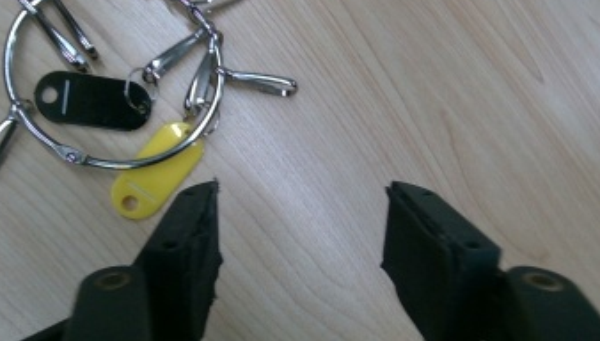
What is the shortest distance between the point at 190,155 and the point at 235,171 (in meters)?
0.021

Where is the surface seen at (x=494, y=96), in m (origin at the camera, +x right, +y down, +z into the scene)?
(0.102, -0.039, 0.213)

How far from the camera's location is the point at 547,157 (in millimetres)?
221

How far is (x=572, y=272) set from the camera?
0.731 feet

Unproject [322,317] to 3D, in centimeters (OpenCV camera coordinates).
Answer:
(1.0, 7.0, 18.2)

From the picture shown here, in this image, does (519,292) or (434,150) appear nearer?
(519,292)

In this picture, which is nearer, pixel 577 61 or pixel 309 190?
pixel 309 190

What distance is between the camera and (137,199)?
0.522ft

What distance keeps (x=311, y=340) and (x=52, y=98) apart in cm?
15.6

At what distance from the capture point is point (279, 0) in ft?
0.601

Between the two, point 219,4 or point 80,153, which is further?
point 219,4

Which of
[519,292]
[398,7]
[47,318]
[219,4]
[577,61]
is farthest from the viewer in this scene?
[577,61]

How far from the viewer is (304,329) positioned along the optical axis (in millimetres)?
179

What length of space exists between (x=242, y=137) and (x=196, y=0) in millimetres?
64

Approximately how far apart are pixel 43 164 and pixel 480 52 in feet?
0.712

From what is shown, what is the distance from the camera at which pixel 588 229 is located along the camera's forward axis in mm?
227

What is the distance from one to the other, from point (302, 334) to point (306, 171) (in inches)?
3.03

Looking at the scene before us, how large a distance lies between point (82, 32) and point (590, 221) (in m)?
0.277

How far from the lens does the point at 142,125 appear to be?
16.0 cm

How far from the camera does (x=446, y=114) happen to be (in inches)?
8.05

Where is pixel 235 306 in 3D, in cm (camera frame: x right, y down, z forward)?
(-3.0, 6.2, 17.1)

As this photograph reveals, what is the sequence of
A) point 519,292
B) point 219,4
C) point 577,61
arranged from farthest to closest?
point 577,61, point 219,4, point 519,292

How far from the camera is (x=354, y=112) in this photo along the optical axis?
0.191 m
